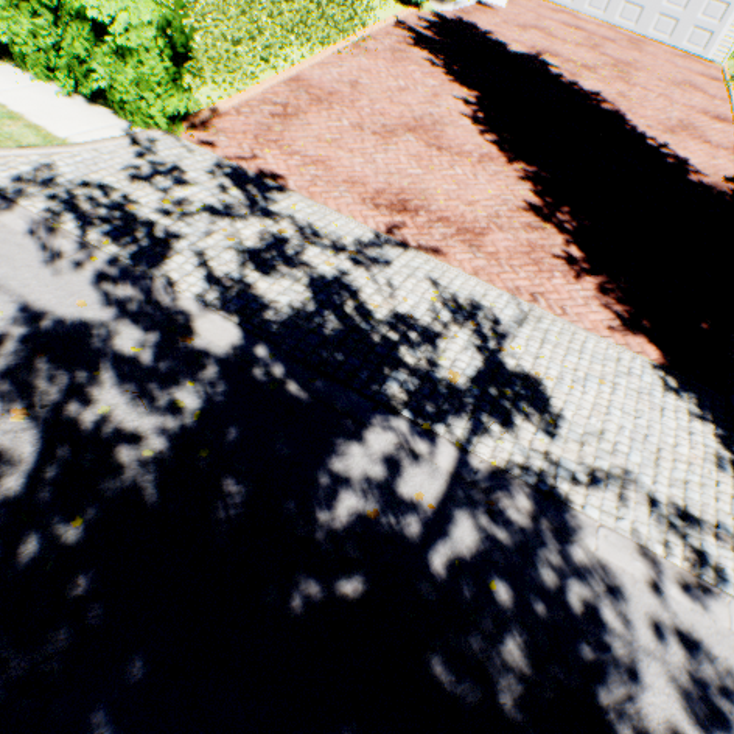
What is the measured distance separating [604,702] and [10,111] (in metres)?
10.9

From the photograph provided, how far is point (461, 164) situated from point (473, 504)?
24.8 feet

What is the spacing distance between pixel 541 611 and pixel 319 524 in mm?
2046

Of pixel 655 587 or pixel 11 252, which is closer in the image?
pixel 655 587

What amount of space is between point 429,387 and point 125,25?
270 inches

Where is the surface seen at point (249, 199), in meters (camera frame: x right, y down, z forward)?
(-1.77, -2.54, 8.01)

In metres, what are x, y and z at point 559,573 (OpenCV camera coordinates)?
(1.76, 1.88, 4.30)

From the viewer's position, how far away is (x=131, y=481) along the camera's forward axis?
428 cm

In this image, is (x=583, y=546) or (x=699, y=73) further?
(x=699, y=73)

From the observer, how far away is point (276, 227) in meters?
7.55

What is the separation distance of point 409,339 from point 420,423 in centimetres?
131

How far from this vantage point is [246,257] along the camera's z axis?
22.4 ft

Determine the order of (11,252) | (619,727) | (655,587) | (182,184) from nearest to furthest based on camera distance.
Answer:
1. (619,727)
2. (655,587)
3. (11,252)
4. (182,184)

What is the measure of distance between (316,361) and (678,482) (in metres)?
4.33

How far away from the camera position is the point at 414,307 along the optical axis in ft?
22.2

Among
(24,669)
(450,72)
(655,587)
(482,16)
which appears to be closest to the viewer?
(24,669)

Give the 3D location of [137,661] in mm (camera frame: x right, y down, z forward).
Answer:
(-1542, 2002, 3333)

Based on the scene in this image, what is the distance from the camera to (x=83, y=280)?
597 centimetres

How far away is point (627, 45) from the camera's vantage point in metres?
19.3

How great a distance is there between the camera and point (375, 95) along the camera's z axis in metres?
11.4

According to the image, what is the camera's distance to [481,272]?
785 cm

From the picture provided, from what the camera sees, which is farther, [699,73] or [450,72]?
[699,73]

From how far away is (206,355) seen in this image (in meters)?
5.48
